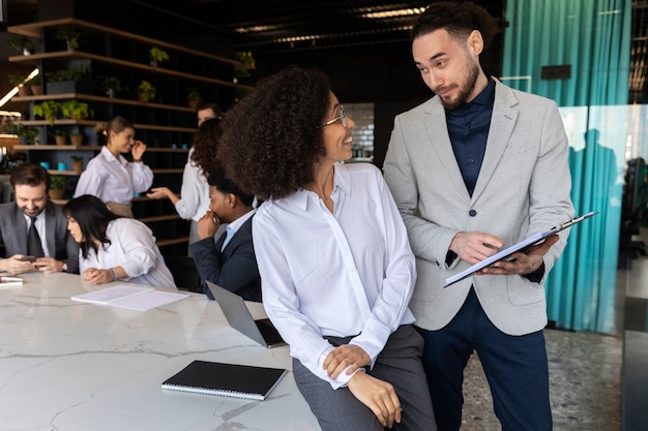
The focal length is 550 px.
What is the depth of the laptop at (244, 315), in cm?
182.4
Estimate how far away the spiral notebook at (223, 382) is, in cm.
145.5
